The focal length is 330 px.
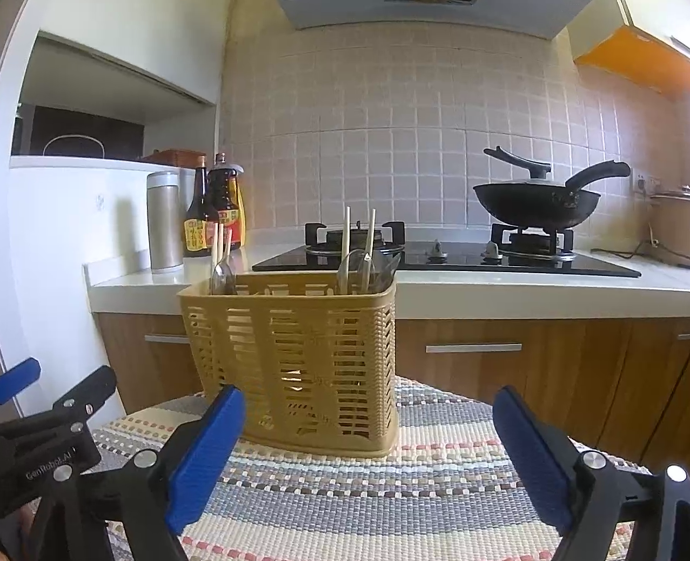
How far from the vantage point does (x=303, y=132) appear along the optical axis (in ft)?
3.16

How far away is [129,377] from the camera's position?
547mm

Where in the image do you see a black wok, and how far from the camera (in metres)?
(535, 200), 0.567 metres

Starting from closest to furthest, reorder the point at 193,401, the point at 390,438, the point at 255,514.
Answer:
the point at 255,514 → the point at 390,438 → the point at 193,401

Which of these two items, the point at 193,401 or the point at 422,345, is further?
the point at 422,345

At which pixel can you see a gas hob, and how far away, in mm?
(449, 260), 543 mm

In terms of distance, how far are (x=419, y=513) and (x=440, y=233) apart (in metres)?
0.85

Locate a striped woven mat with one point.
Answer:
(400, 520)

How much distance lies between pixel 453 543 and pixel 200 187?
0.89 m

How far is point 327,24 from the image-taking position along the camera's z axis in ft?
2.84

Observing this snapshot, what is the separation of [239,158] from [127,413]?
2.669ft

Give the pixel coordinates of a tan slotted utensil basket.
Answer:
(297, 357)

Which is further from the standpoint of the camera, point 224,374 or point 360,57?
point 360,57

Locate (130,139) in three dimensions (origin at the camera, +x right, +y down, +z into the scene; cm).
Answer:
(-78.1, -51.8, 94.0)

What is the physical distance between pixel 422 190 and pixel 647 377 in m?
0.78

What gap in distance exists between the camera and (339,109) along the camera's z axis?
0.93 metres

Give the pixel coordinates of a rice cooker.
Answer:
(684,225)

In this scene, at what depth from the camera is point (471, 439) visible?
0.26m

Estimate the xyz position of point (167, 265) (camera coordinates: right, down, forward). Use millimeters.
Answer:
(-352, -35, 591)

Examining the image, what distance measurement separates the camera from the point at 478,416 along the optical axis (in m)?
0.29

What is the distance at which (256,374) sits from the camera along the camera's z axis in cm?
25.7

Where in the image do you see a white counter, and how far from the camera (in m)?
(481, 282), 0.411 m

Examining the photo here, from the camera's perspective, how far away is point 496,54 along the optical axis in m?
0.82
